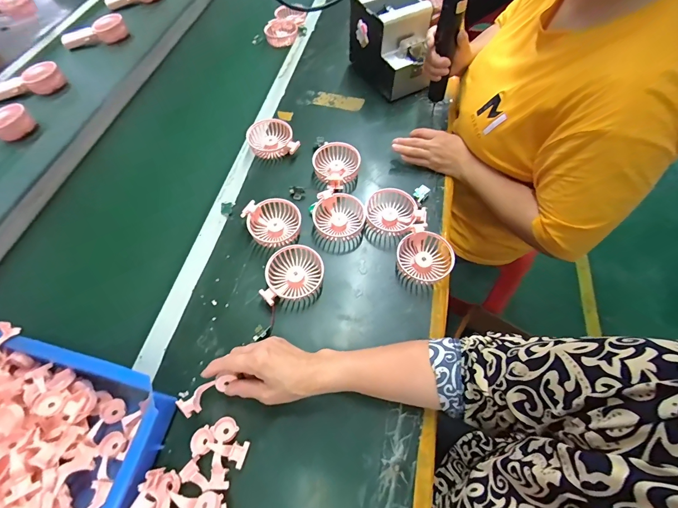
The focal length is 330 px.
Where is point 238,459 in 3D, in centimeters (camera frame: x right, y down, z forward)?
(-12.4, 25.5, 40.6)

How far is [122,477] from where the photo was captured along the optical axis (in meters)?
0.352

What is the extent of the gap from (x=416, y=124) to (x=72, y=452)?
0.787 meters

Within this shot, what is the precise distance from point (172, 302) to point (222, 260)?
3.98 inches

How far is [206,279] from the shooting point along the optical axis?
21.19 inches

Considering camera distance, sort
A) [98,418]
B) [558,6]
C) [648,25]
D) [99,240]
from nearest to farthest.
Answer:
[648,25] → [98,418] → [558,6] → [99,240]

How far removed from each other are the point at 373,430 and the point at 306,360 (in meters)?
0.131

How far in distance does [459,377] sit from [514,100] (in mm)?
413

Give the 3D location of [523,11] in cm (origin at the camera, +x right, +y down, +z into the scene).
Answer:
(33.6, -44.2, 59.6)

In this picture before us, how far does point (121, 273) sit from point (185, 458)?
44.0 centimetres

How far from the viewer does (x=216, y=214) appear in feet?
1.981

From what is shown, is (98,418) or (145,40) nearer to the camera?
(98,418)

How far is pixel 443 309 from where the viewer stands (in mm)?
512

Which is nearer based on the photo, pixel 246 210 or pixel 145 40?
pixel 246 210

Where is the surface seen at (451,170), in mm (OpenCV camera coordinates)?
(214, -158, 620)

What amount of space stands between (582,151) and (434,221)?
0.758 ft

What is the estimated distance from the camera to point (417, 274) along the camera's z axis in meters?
0.534

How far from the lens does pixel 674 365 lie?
202 millimetres

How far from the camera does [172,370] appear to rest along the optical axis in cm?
46.9

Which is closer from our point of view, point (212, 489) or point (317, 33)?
point (212, 489)

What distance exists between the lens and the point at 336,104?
0.738 meters

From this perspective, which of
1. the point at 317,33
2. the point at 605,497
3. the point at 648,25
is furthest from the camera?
the point at 317,33

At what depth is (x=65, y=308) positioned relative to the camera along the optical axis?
0.627m
